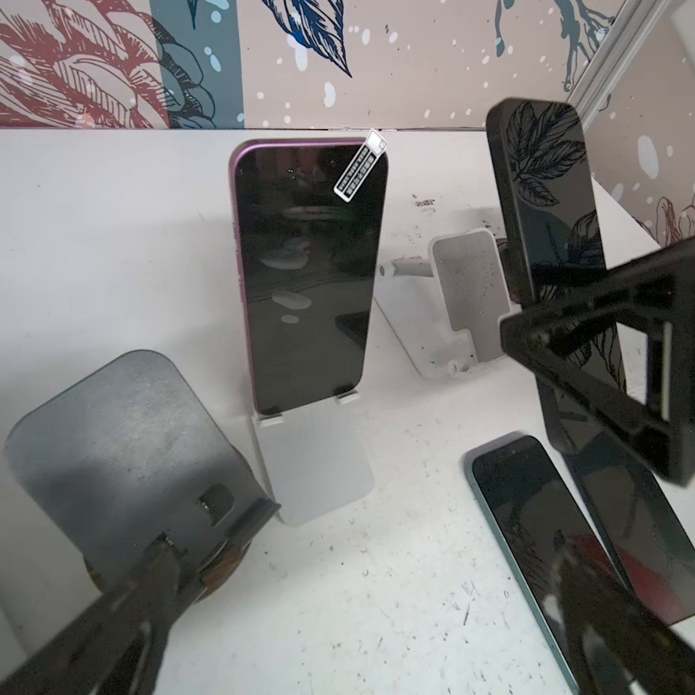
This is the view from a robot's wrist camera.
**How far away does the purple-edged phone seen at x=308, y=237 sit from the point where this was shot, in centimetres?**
Around 18.3 cm.

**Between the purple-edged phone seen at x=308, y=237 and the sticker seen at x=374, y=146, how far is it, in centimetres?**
Around 4.7 cm.

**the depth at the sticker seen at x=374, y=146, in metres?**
Around 0.171 m.

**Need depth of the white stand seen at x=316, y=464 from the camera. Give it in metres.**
Around 0.260 m.

